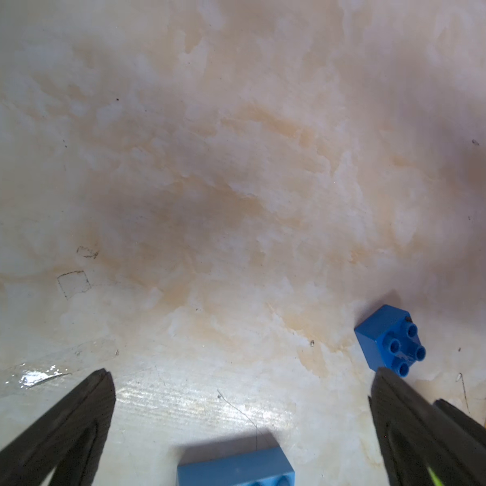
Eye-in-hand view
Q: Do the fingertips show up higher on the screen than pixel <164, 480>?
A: yes
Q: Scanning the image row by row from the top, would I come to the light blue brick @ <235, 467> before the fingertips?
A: no
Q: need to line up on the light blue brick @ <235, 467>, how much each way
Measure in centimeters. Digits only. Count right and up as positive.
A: [-0.1, -9.1]
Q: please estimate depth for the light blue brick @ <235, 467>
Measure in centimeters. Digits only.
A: 15.2
